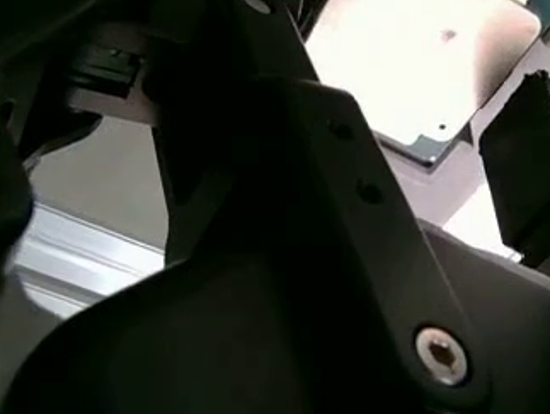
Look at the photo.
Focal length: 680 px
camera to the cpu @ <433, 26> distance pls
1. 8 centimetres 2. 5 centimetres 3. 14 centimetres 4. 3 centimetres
3

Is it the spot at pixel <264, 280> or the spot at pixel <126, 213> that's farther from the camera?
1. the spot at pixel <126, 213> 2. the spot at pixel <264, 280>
1

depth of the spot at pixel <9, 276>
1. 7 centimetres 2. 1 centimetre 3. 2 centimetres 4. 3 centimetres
1

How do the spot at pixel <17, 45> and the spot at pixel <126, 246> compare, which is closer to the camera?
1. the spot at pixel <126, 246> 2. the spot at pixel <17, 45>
2

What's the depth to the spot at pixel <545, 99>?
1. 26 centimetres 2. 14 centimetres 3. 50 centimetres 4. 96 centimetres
2

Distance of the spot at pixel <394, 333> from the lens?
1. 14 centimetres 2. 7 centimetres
2

